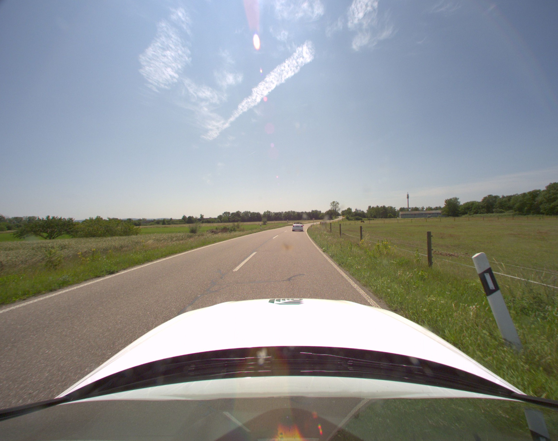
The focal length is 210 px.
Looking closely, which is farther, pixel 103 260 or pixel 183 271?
pixel 103 260

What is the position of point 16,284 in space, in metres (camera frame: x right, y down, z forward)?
(-5.95, 1.43, 4.66)

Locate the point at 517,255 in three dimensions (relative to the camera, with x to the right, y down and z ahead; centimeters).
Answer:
(1361, 209, 1211)

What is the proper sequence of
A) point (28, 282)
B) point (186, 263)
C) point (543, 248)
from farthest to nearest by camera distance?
point (543, 248) → point (186, 263) → point (28, 282)

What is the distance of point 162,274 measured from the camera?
5982 mm

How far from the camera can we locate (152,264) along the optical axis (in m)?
7.36

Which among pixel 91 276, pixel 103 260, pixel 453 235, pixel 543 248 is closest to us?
pixel 91 276

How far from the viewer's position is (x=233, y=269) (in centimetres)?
645

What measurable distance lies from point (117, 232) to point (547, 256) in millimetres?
45134

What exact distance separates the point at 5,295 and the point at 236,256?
5930mm

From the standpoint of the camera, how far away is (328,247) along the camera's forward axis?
1019cm

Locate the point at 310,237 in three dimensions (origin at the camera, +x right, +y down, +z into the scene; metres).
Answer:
(2.57, 1.66, 19.20)

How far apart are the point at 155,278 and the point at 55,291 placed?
6.28 feet

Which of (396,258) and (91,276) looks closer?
(91,276)

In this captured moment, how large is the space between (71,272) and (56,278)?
0.82m

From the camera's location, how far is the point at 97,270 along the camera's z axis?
594 centimetres

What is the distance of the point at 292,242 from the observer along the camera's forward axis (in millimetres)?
14751

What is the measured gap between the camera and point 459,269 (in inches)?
333

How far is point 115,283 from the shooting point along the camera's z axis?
5.18 meters

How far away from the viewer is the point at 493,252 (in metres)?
13.4

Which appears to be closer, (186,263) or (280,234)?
(186,263)

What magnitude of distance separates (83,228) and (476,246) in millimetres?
48059

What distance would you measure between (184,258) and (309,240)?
9.87 metres
